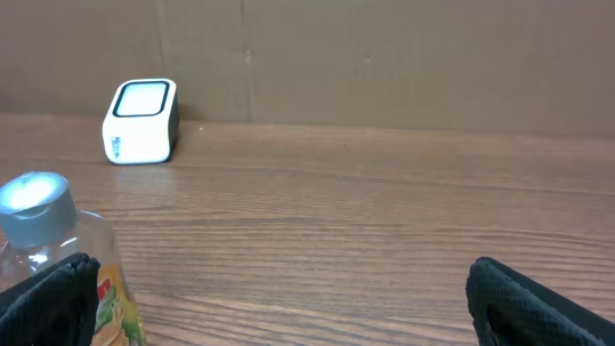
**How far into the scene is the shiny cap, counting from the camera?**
Approx. 173 millimeters

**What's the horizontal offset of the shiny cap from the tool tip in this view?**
122 millimeters left

